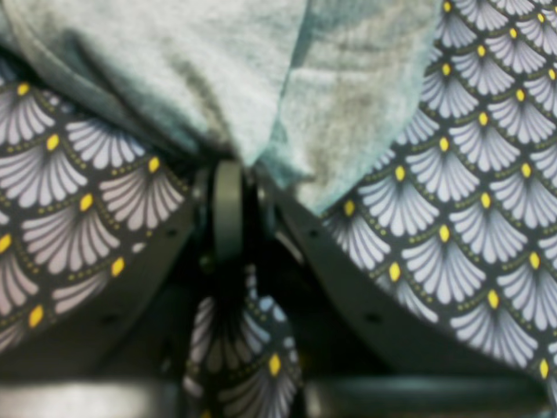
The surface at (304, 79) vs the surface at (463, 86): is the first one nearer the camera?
Yes.
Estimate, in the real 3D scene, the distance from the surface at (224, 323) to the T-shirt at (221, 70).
8.8 centimetres.
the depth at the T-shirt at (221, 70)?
11.3 centimetres.
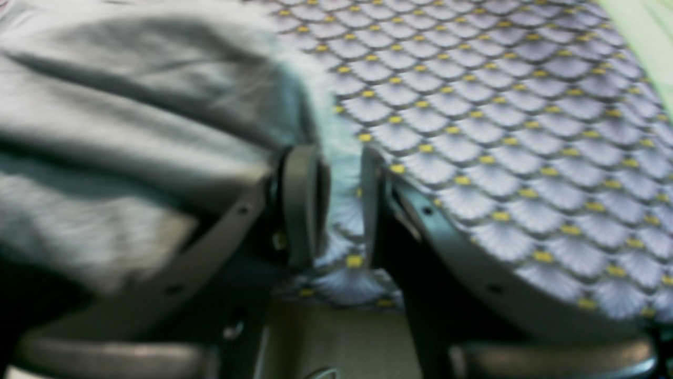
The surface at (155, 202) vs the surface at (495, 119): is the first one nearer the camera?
Yes.
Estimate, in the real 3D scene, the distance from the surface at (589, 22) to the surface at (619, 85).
8.3 centimetres.
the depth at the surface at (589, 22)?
26.8 centimetres.
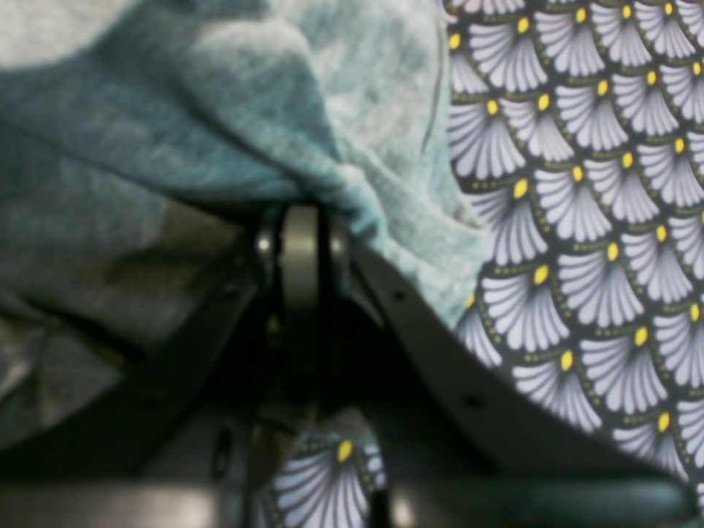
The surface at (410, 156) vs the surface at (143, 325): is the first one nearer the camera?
No.
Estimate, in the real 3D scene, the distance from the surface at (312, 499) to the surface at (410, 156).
9.9 centimetres.
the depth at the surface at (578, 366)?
13.4 centimetres.
